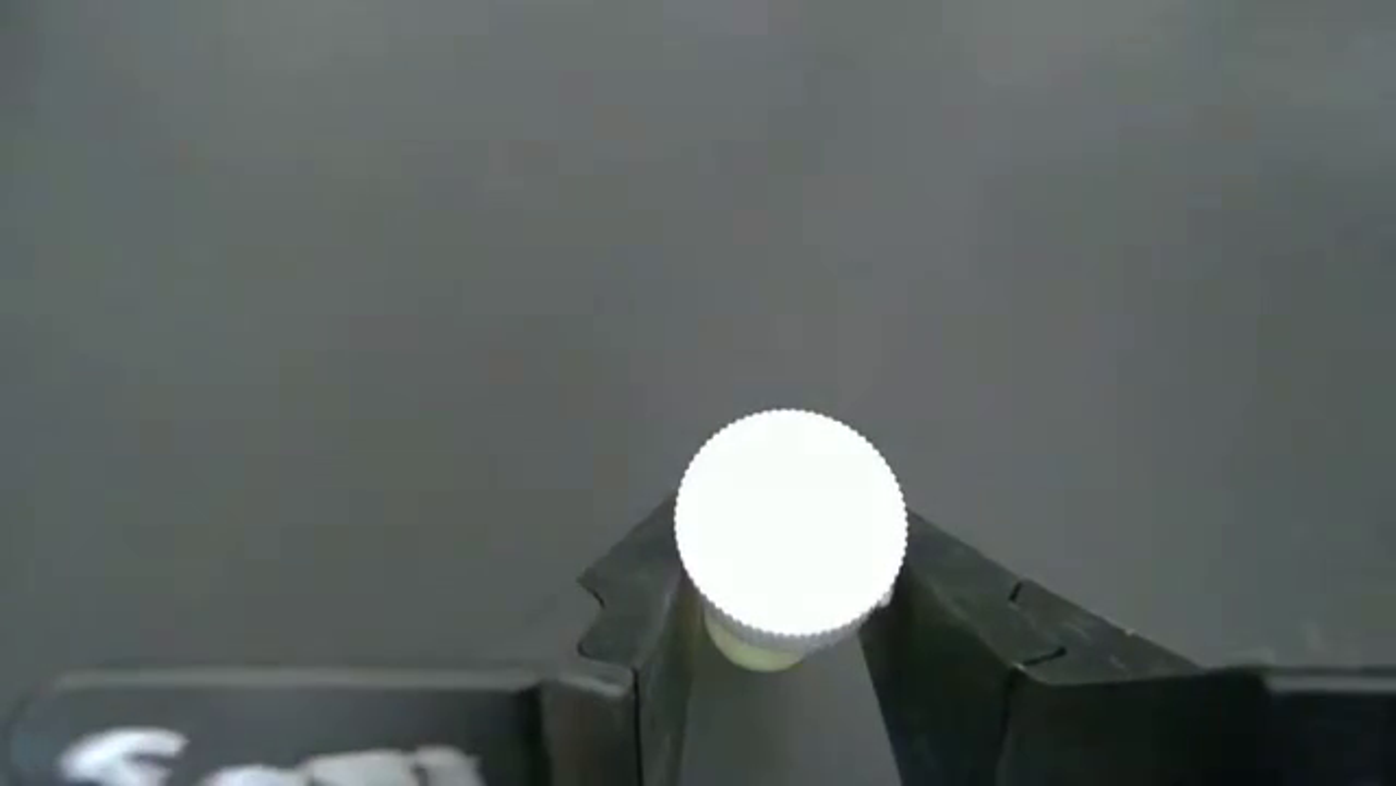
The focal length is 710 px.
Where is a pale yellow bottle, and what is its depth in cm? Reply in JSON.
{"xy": [786, 531], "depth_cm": 7.9}
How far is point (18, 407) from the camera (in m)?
0.15
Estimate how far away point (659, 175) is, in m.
0.19
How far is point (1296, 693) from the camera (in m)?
0.03
